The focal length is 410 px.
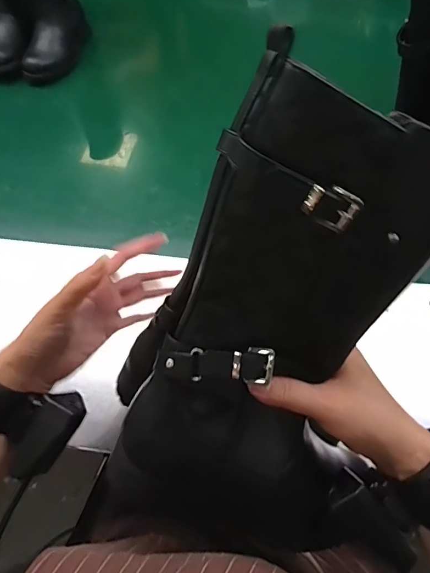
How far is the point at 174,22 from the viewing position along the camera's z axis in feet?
3.528

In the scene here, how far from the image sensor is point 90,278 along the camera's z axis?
1.084 feet

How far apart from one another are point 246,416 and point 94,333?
0.169 meters

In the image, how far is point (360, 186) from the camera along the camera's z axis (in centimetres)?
21.0

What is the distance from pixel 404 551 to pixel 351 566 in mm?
198

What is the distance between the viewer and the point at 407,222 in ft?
0.710

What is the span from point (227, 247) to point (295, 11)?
109.9 centimetres

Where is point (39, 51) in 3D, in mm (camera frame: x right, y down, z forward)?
(-327, -450, 767)

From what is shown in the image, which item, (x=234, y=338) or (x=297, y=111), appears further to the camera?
(x=234, y=338)

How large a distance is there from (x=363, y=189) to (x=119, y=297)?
27.2cm

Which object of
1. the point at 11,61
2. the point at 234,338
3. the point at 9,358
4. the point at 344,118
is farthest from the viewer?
the point at 11,61

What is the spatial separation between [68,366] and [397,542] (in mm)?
293

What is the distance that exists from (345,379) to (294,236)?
0.396 ft

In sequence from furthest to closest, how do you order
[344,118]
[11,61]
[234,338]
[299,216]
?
[11,61]
[234,338]
[299,216]
[344,118]

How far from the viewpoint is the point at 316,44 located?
1078 mm

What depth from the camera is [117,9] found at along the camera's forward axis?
42.37 inches

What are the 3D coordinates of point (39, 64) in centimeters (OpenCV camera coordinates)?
(-32.7, -42.5, 76.9)

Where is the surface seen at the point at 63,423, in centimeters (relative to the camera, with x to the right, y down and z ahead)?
(-11.7, 10.6, 35.5)

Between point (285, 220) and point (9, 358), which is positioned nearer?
point (285, 220)

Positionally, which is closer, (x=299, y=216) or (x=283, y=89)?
(x=283, y=89)

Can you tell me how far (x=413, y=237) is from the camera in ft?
0.732

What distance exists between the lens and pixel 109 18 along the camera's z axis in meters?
1.095

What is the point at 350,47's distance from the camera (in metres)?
1.047
